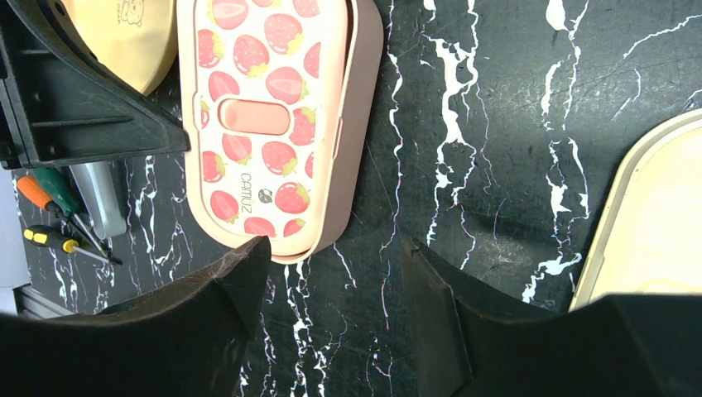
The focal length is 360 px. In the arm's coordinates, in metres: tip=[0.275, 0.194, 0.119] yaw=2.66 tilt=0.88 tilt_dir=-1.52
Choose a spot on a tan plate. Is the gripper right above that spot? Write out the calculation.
Tan plate: at (644, 260)
Spot straight below the gripper: (421, 208)
Gap right in the picture ≈ 0.117 m
Gap up in the picture ≈ -0.015 m
Picture right, in the arm's axes = (cos(yaw), sin(yaw)) = (cos(2.66), sin(2.66)) = (-0.886, 0.463)
Picture up, in the arm's axes = (-sin(yaw), cos(yaw)) = (-0.463, -0.886)
Move = gap right × picture right + gap up × picture up = 0.117 × (-0.886, 0.463) + (-0.015) × (-0.463, -0.886) = (-0.097, 0.067) m
New position = tip + move = (0.275, 0.194) + (-0.097, 0.067) = (0.178, 0.261) m
Length of the move = √((-0.097)² + 0.067²) = 0.118 m
Lined up (within 0.02 m)? 0.118 ≥ 0.02, so no
